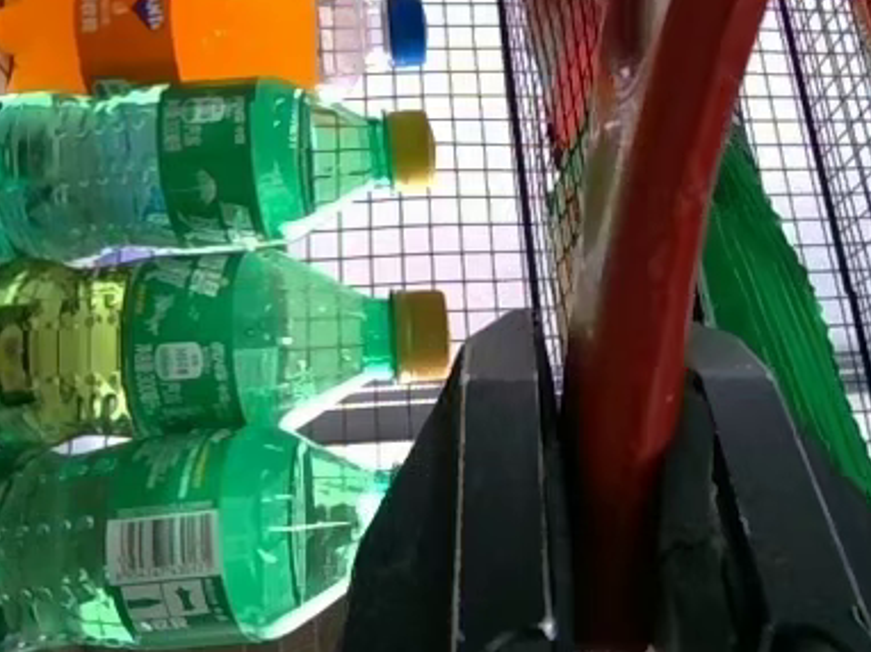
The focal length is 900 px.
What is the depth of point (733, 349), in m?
0.080
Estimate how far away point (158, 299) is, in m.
0.274
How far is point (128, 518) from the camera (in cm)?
24.5
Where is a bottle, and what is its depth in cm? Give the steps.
Location: (160, 347)
Edge pixels: (180, 255), (188, 429)
Apparent size = sqrt((188 - 180)^2 + (429 - 255)^2) = 174 px
Actual size: about 5.4 cm
Depth = focal length * actual size / apparent size = 900 * 5.4 / 174 = 27.9 cm
